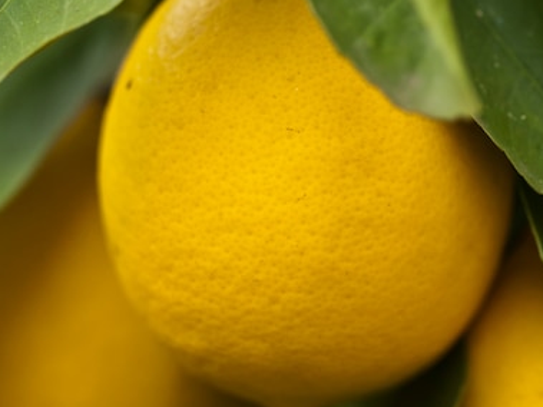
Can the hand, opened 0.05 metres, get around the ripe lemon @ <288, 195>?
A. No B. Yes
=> A.
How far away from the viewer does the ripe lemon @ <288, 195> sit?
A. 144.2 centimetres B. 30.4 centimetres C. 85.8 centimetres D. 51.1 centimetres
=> B.
